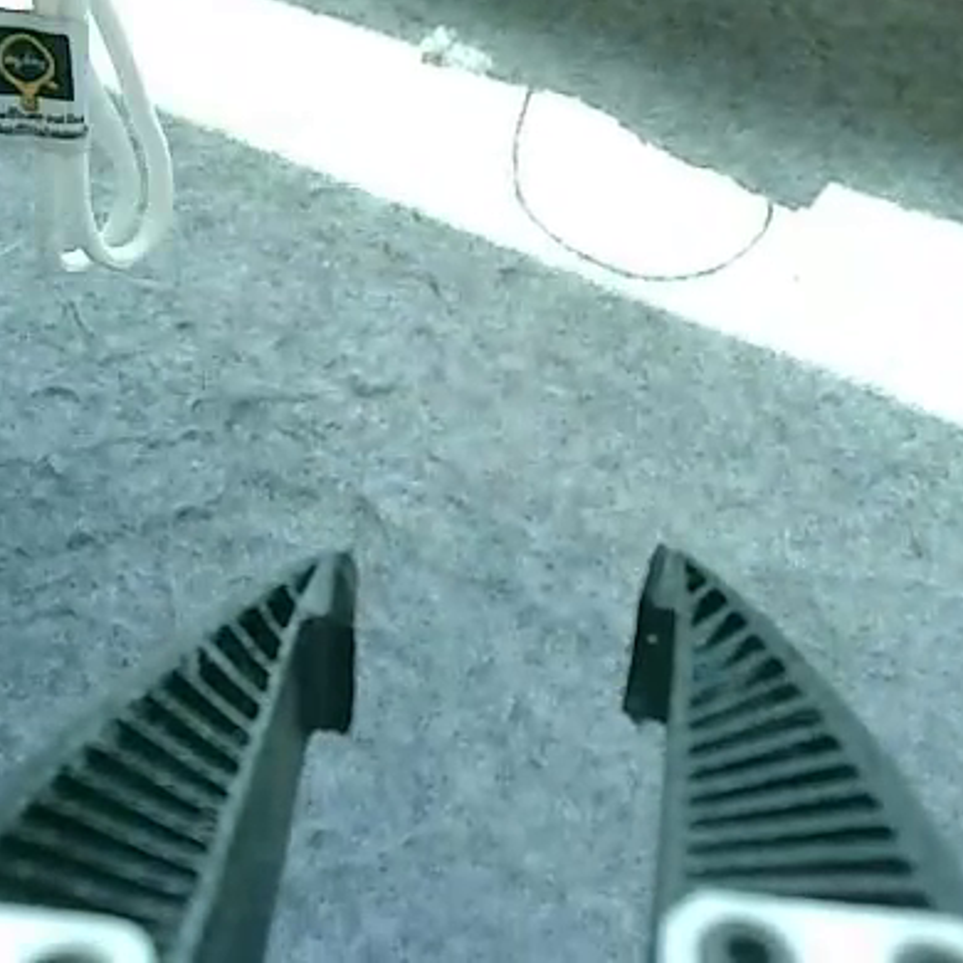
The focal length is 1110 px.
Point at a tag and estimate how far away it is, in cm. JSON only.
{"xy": [23, 72], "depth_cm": 23.0}
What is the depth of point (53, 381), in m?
0.336
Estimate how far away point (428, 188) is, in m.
0.389
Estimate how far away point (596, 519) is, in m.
0.326
